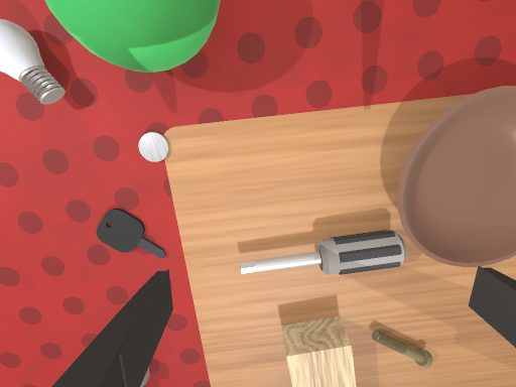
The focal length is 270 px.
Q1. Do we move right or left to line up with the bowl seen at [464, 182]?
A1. I'd say right.

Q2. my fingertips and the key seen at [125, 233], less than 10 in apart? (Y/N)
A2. Y

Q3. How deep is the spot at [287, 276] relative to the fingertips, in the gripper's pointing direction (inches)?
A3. Roughly 3.4 in.

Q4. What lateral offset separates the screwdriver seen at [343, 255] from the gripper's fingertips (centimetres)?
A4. From here, 3.0 cm to the right.

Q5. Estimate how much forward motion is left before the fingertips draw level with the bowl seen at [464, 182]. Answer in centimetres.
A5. 8.5 cm more.

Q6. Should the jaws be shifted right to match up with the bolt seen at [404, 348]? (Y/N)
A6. Y

